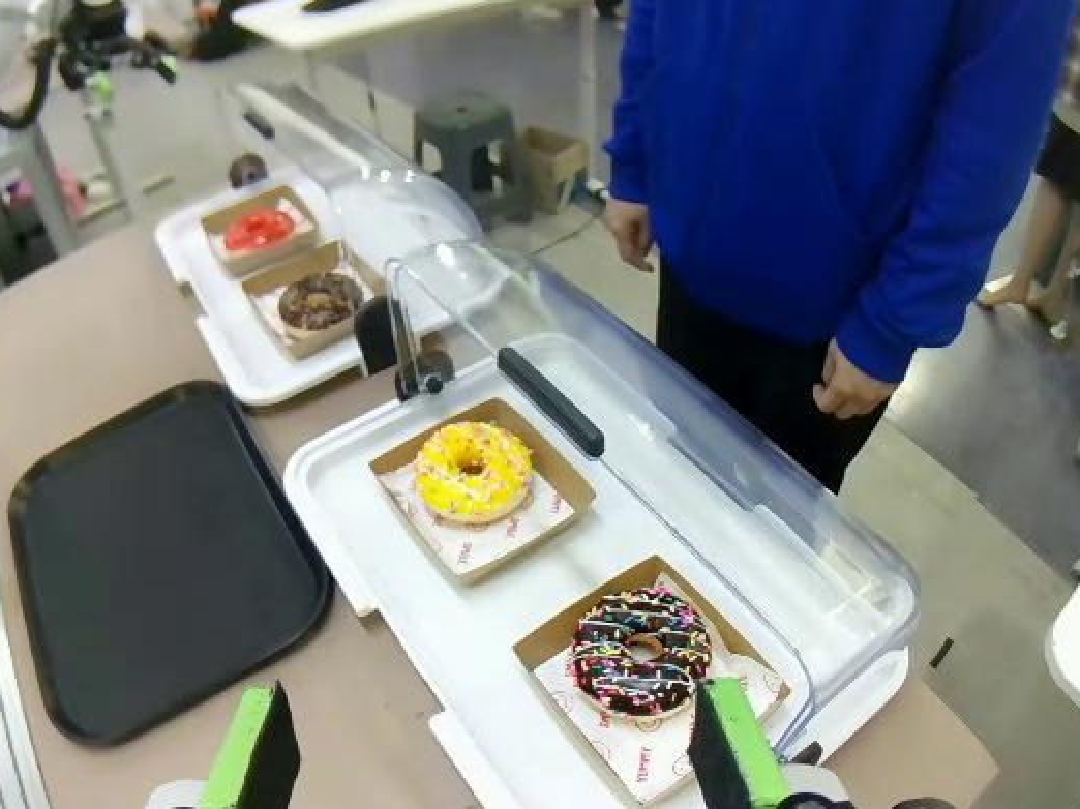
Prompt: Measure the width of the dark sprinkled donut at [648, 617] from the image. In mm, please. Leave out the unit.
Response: 92

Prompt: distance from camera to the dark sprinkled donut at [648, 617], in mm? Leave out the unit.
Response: 490

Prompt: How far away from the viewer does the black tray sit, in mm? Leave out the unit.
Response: 577

